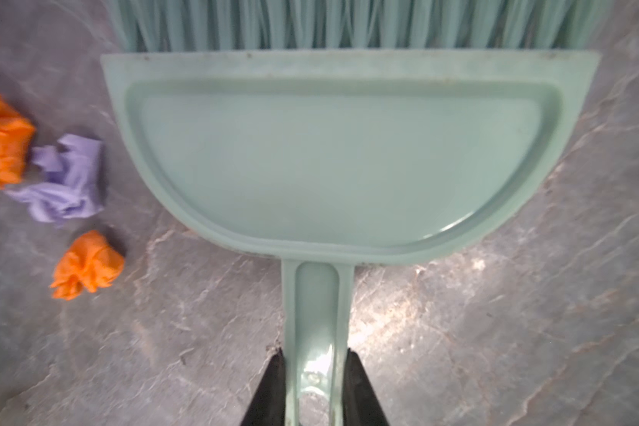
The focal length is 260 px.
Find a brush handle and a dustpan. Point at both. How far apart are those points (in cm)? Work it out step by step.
Brush handle: pixel (324, 319), depth: about 8.6 cm
Dustpan: pixel (245, 125), depth: about 7.3 cm
Difference across the image: about 6.1 cm
Depth difference = 8.6 - 7.3 = 1.3 cm
Distance = sqrt(difference across the image^2 + depth difference^2) = sqrt(6.1^2 + 1.3^2) = 6.2 cm
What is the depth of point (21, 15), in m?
0.103
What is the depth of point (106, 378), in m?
0.149
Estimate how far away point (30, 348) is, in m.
0.149
